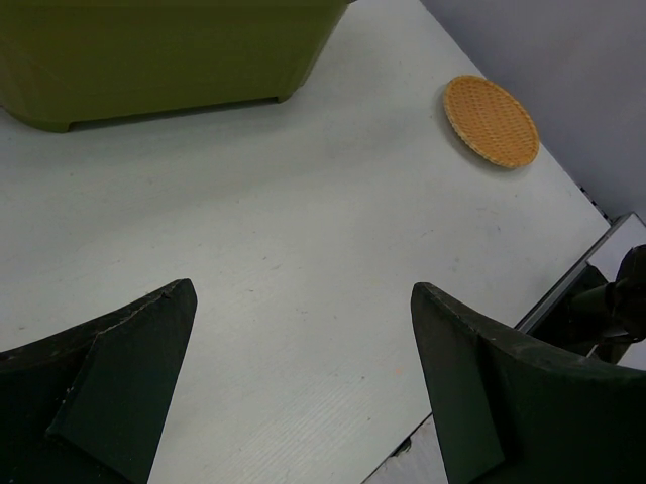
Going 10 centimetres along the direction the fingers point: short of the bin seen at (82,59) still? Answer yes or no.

Yes.

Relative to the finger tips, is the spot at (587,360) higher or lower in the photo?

In the photo, the spot at (587,360) appears lower than the finger tips.

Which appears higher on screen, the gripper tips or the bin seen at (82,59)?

The bin seen at (82,59) is higher in the picture.

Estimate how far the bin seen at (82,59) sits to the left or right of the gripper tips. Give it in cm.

17.9 centimetres left, more or less.

